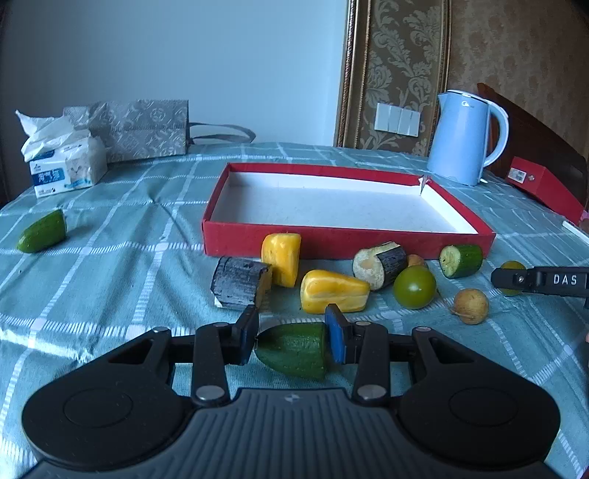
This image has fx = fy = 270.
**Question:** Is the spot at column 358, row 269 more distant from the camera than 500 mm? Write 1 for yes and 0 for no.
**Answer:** 0

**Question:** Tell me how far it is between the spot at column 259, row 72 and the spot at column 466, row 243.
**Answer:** around 710 mm

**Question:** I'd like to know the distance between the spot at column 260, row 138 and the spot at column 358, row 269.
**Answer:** around 676 mm

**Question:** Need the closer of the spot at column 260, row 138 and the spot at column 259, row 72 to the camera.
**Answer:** the spot at column 259, row 72

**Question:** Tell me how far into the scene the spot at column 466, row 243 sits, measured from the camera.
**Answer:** around 251 mm

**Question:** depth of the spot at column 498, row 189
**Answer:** around 607 mm

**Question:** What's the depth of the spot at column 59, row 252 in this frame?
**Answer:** around 213 mm

